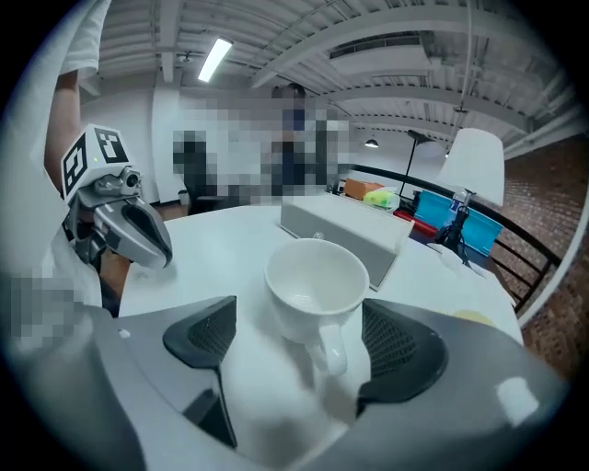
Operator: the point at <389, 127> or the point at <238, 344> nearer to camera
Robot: The point at <238, 344> is in front.
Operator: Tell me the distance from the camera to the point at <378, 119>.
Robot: About 3667 millimeters from the camera.
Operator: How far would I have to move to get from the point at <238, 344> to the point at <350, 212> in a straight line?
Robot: ~256 millimeters
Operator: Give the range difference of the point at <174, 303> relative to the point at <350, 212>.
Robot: Estimated -120 millimeters.
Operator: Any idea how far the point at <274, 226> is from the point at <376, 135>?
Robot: Somewhere around 6568 millimeters.
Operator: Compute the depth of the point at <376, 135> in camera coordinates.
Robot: About 4450 millimeters from the camera.
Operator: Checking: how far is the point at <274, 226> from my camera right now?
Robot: It's about 330 millimeters away.
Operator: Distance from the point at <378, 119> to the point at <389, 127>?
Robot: ~553 millimeters
